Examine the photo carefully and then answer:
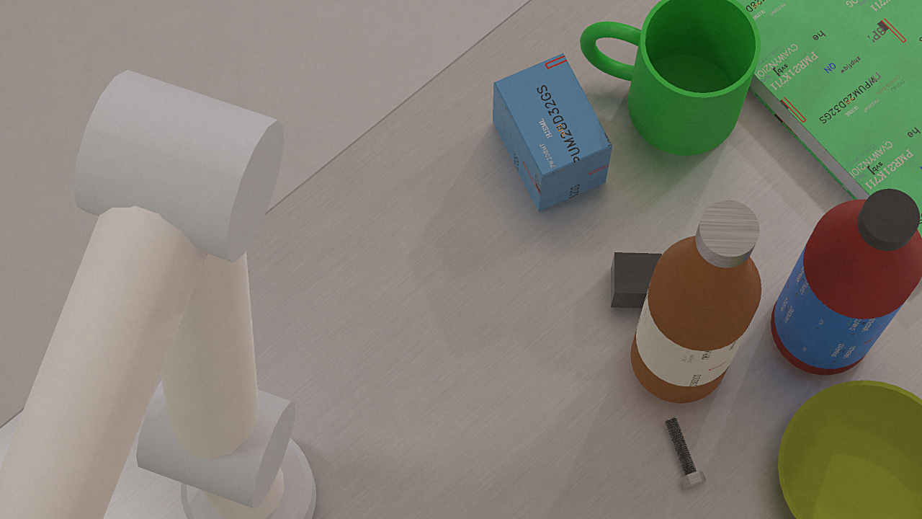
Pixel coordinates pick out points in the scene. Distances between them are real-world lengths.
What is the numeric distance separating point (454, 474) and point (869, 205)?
1.014ft

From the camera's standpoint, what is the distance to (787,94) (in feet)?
3.80

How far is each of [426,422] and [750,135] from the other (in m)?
0.28

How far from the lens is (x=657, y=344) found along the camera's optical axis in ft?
3.40

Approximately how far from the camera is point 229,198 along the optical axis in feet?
2.26

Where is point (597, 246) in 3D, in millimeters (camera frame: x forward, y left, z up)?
(1151, -86, 8)

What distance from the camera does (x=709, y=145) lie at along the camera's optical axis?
116.2 cm

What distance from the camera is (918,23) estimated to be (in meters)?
1.18

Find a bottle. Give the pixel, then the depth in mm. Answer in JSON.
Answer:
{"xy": [848, 282], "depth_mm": 985}

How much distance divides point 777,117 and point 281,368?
0.36m

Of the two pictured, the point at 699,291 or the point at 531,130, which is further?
the point at 531,130

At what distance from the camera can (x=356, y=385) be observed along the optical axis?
1.12 m

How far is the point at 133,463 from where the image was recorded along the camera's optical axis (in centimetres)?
110.8

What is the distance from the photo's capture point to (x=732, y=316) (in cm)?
97.5

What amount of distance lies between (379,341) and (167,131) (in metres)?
0.45

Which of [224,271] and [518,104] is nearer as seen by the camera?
[224,271]

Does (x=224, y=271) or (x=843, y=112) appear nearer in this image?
(x=224, y=271)

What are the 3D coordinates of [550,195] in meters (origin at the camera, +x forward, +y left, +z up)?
(1.140, -0.056, 0.040)
